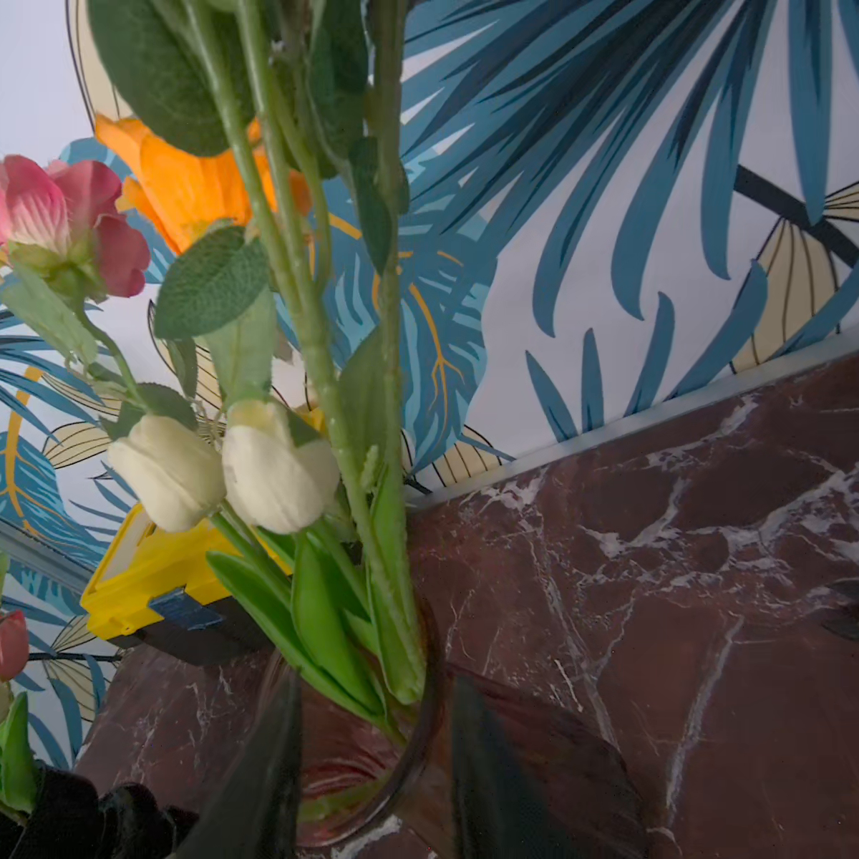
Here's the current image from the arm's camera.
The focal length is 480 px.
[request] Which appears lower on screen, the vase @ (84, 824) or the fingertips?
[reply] the vase @ (84, 824)
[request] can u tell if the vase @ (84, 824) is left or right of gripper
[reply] left
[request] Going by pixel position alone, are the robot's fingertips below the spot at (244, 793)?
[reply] no
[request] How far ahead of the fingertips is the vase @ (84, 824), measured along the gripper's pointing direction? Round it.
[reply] 0.15 meters
